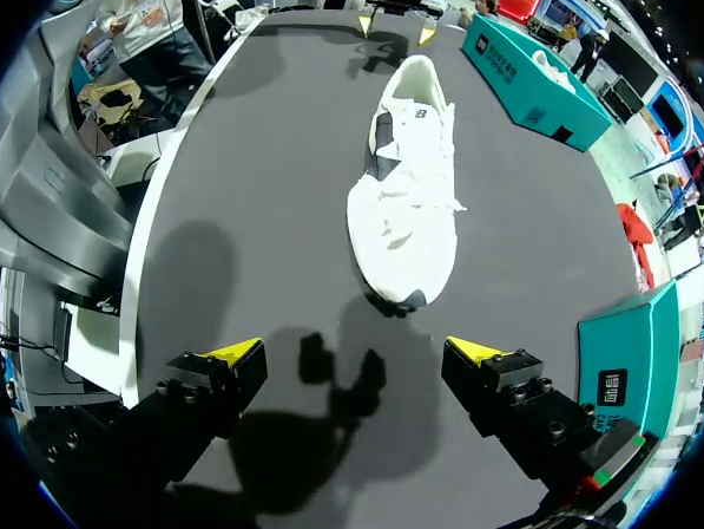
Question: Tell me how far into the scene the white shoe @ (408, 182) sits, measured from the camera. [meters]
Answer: 0.223m

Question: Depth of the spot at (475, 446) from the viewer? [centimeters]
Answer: 20.9cm

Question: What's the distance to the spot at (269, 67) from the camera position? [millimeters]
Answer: 372mm

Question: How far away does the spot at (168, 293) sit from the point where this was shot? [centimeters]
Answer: 23.7cm

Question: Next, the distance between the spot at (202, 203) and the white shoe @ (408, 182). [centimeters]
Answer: 25.1cm

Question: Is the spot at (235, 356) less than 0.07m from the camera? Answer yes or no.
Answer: no

